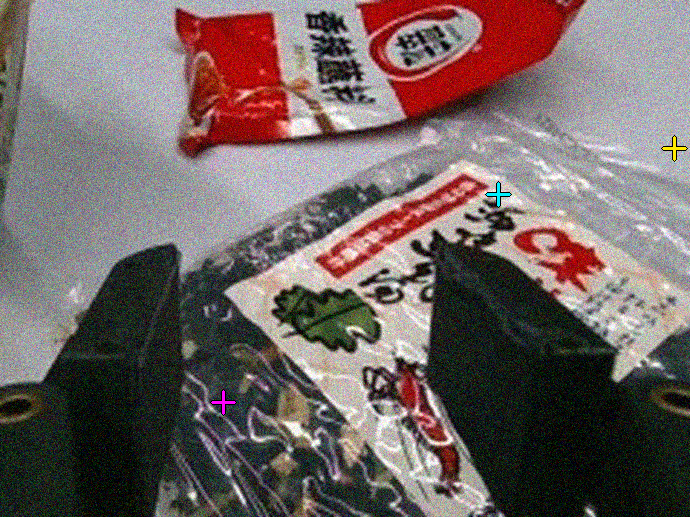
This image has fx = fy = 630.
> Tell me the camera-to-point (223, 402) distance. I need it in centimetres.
about 18.1 cm
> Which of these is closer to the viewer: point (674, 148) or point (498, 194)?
point (498, 194)
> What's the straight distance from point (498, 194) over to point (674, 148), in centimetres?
about 11.2 cm
